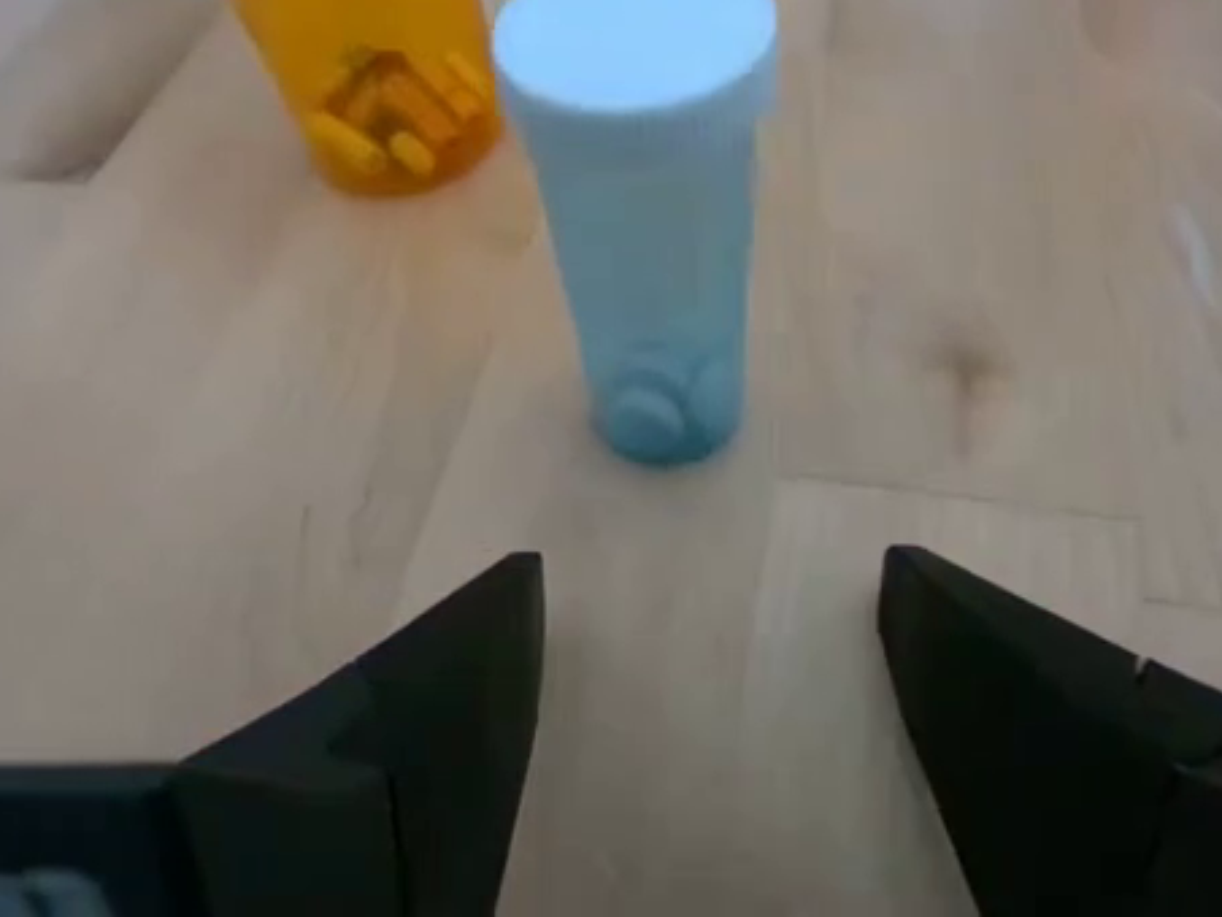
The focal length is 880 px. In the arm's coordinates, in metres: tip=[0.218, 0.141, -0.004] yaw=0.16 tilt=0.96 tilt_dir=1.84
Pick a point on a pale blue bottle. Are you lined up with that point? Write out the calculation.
Pale blue bottle: at (633, 36)
Where the gripper would land, going straight down: (713, 594)
Gap right in the image ≈ -0.002 m
Gap up in the image ≈ 0.027 m
Image right, in the arm's axes = (cos(yaw), sin(yaw)) = (cos(0.16), sin(0.16)) = (0.987, 0.159)
Image up, in the arm's axes = (-sin(yaw), cos(yaw)) = (-0.159, 0.987)
Move = gap right · image right + gap up · image up = -0.002 · (0.987, 0.159) + 0.027 · (-0.159, 0.987) = (-0.006, 0.026) m
New position = tip + move = (0.218, 0.141) + (-0.006, 0.026) = (0.212, 0.167) m
Distance to move = √((-0.006)² + 0.026²) = 0.027 m
Lined up (within 0.02 m)? 0.027 ≥ 0.02, so no
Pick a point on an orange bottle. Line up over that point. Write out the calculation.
Orange bottle: at (363, 14)
Where the gripper would land, going straight down: (713, 594)
Gap right in the image ≈ -0.047 m
Gap up in the image ≈ 0.081 m
Image right, in the arm's axes = (cos(yaw), sin(yaw)) = (cos(0.16), sin(0.16)) = (0.987, 0.159)
Image up, in the arm's axes = (-sin(yaw), cos(yaw)) = (-0.159, 0.987)
Move = gap right · image right + gap up · image up = -0.047 · (0.987, 0.159) + 0.081 · (-0.159, 0.987) = (-0.059, 0.072) m
New position = tip + move = (0.218, 0.141) + (-0.059, 0.072) = (0.159, 0.213) m
Distance to move = √((-0.059)² + 0.072²) = 0.093 m
Lined up already (within 0.02 m)? 0.093 ≥ 0.02, so no
